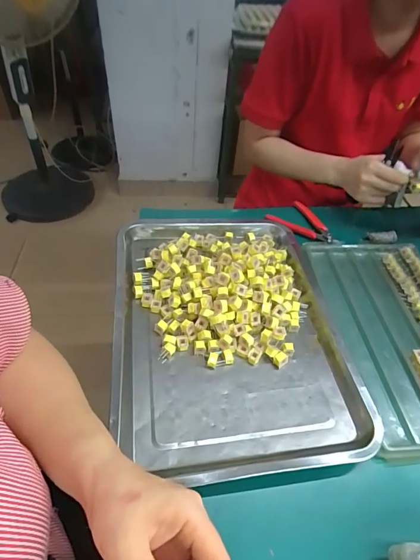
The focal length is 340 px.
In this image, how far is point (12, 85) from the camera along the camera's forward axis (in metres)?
1.351

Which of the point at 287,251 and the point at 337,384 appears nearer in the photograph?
the point at 337,384

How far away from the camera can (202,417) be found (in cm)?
38.4

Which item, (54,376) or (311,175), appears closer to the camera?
(54,376)

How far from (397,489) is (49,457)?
1.120 ft

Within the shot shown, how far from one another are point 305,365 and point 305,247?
0.733 feet

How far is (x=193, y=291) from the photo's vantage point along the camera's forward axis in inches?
17.71

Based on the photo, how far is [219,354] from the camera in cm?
43.2

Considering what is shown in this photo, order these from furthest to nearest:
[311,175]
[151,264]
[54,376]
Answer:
[311,175] > [151,264] > [54,376]

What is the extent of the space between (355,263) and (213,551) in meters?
0.472

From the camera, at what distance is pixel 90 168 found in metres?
1.931

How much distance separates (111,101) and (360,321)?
62.85 inches

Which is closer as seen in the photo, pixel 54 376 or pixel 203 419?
pixel 54 376

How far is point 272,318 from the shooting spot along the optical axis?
0.448 metres

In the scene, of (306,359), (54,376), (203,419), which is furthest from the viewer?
(306,359)

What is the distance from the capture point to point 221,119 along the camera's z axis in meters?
1.672

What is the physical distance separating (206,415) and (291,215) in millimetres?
405

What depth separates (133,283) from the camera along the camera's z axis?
0.490 meters

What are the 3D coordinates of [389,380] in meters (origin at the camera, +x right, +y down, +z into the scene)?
(0.231, 0.129, 0.443)

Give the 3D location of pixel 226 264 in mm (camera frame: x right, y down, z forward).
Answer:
(24, -22, 489)

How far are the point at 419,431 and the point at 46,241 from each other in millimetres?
1605

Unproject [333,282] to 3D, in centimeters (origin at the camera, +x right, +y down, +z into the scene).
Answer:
(19.8, 0.3, 55.2)

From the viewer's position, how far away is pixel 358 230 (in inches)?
24.17
